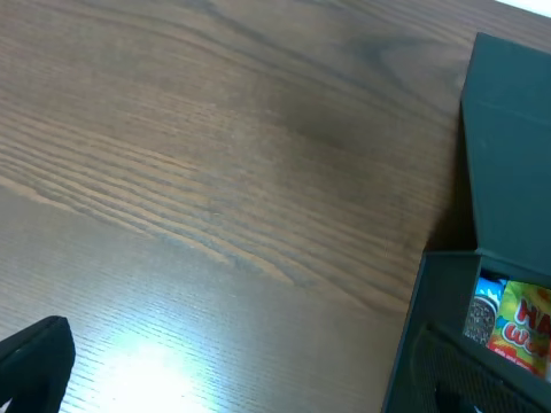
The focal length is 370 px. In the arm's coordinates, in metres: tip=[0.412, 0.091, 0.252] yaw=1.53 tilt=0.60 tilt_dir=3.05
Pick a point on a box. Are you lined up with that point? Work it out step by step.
Box: pixel (521, 233)
Going straight down, the gripper lands at: (228, 282)
Error right in the picture: about 0.238 m
Error up in the picture: about 0.044 m
Picture right, in the arm's axes = (cos(yaw), sin(yaw)) = (cos(1.53), sin(1.53)) = (0.041, 0.999)
Picture up, in the arm's axes = (-sin(yaw), cos(yaw)) = (-0.999, 0.041)
Move = error right * picture right + error up * picture up = 0.238 * (0.041, 0.999) + 0.044 * (-0.999, 0.041) = (-0.034, 0.240) m
Target = tip + move = (0.412, 0.091) + (-0.034, 0.240) = (0.378, 0.331) m
Distance to move = sqrt((-0.034)^2 + 0.240^2) = 0.242 m
Lined up (within 0.02 m)? 0.242 >= 0.02, so no
